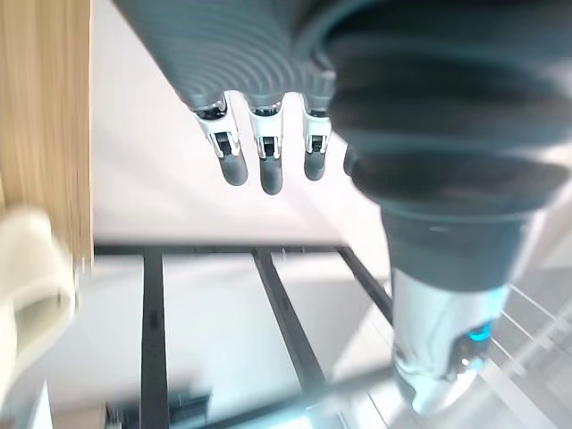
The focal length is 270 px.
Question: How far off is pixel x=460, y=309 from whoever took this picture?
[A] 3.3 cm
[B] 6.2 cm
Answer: B

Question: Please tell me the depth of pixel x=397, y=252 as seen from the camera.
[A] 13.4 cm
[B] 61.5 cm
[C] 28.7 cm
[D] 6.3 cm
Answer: D

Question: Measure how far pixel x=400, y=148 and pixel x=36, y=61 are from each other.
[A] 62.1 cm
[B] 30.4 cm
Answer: B

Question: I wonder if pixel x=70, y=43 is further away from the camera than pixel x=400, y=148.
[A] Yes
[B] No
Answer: A

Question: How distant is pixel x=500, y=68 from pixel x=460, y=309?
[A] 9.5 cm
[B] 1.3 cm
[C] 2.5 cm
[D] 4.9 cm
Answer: D

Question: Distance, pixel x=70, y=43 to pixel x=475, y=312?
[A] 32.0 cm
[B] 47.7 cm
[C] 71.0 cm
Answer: A

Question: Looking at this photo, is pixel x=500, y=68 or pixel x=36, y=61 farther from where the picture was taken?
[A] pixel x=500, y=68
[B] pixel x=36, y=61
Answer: B

